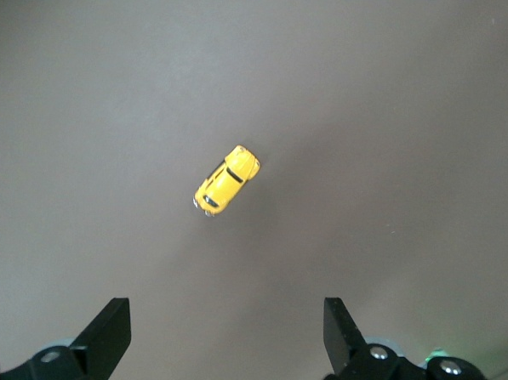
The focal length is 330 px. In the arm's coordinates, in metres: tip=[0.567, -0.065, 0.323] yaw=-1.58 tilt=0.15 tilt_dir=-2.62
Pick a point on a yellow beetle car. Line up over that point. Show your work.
Yellow beetle car: at (239, 167)
Where the gripper would land: (223, 177)
Offset right in the image ≈ 0.022 m
Offset up in the image ≈ 0.011 m
Image right, in the arm's axes = (cos(yaw), sin(yaw)) = (cos(-1.58), sin(-1.58)) = (-0.009, -1.000)
Image up, in the arm's axes = (-sin(yaw), cos(yaw)) = (1.000, -0.009)
Move = offset right × image right + offset up × image up = 0.022 × (-0.009, -1.000) + 0.011 × (1.000, -0.009) = (0.011, -0.022) m
New position = tip + move = (0.567, -0.065) + (0.011, -0.022) = (0.578, -0.087) m
Length of the move = √(0.011² + (-0.022)²) = 0.025 m
Lined up already (within 0.02 m)? 0.025 ≥ 0.02, so no
